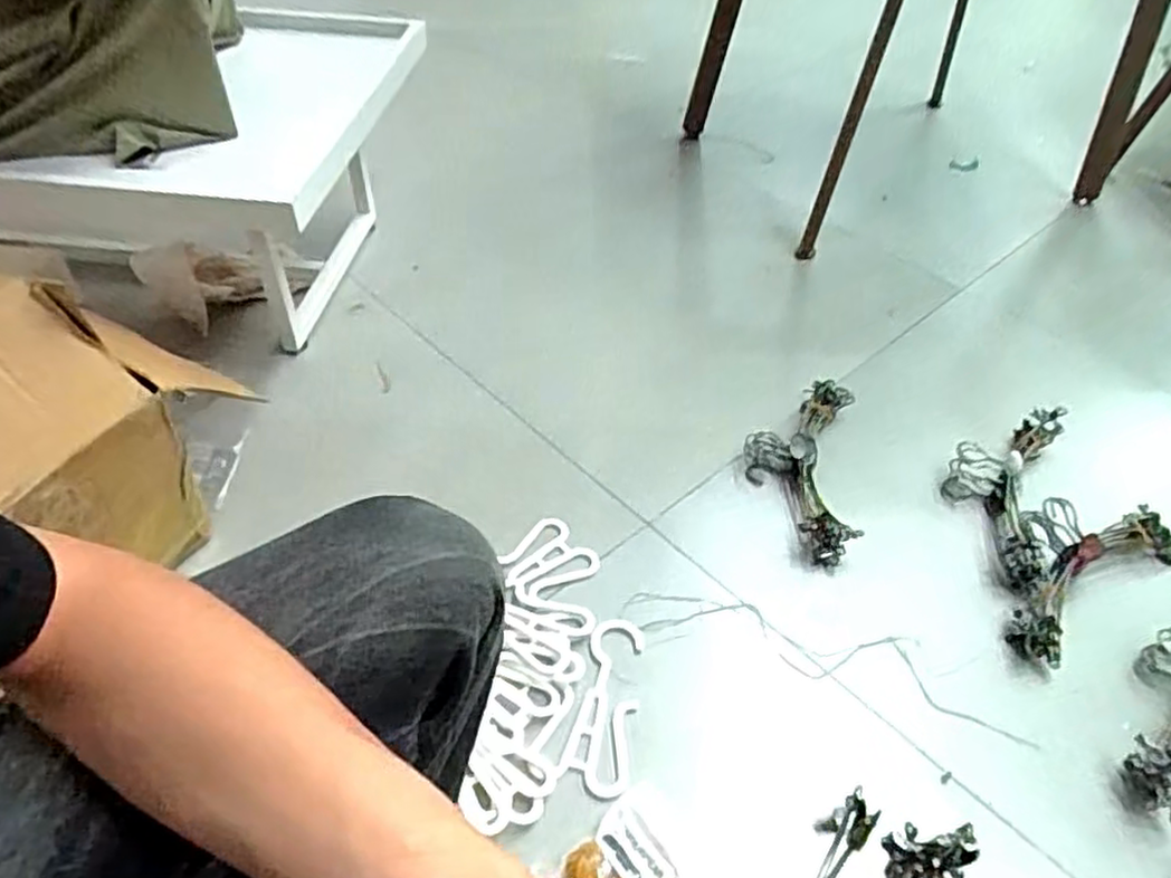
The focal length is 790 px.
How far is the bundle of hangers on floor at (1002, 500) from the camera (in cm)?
105.1
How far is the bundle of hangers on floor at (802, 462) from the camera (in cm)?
106.7
